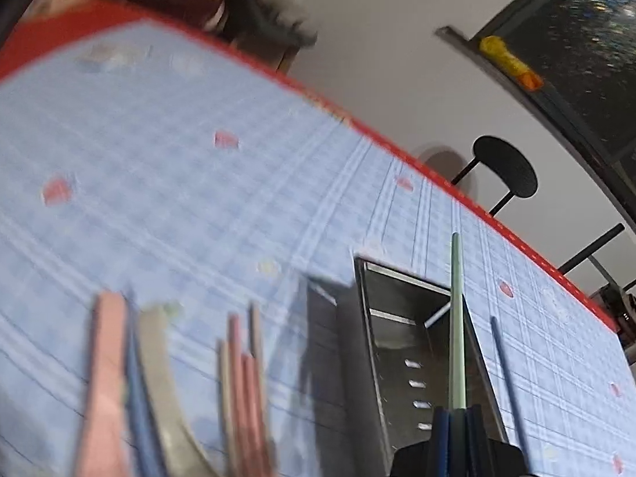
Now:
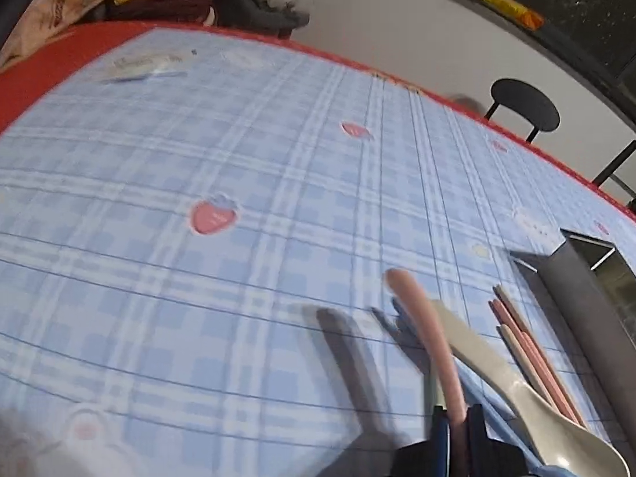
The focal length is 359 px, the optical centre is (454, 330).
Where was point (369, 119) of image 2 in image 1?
[251, 132]
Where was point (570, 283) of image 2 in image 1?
[352, 319]
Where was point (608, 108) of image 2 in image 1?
[596, 185]
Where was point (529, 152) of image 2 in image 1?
[448, 196]
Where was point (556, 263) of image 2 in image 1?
[351, 296]
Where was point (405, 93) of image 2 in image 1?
[323, 117]
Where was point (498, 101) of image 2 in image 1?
[479, 158]
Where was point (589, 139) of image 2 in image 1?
[572, 216]
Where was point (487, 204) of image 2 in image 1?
[323, 227]
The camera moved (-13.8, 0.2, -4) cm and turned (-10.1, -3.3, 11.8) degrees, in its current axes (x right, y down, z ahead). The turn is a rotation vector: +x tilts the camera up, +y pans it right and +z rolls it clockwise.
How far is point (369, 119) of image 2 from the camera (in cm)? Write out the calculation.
In image 1: (251, 132)
Lens distortion: too large to triangulate
Depth by eye: about 27.8 cm
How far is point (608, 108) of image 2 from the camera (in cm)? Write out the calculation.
In image 1: (596, 185)
Lens distortion: too large to triangulate
Depth by eye: about 112.3 cm
